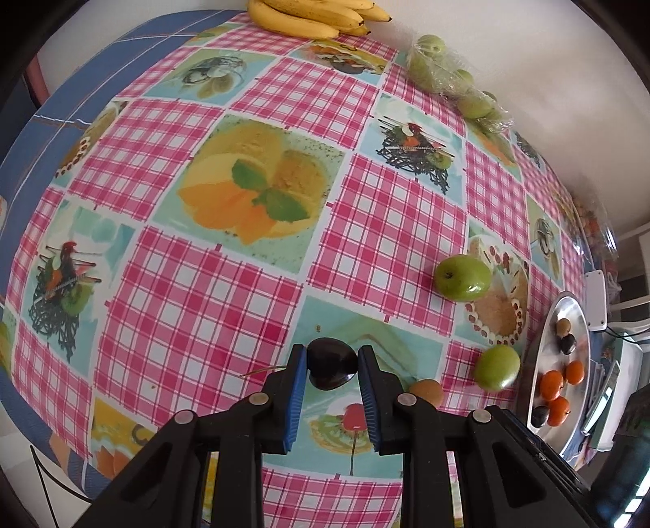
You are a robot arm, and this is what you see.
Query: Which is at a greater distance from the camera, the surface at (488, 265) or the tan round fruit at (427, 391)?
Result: the surface at (488, 265)
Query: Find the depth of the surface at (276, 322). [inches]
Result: 5.9in
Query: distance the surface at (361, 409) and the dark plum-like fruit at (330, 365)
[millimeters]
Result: 64mm
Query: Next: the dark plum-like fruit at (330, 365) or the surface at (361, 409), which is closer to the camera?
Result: the dark plum-like fruit at (330, 365)
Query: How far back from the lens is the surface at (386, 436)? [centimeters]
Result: 6.0cm
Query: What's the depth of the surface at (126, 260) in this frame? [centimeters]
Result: 13.0cm
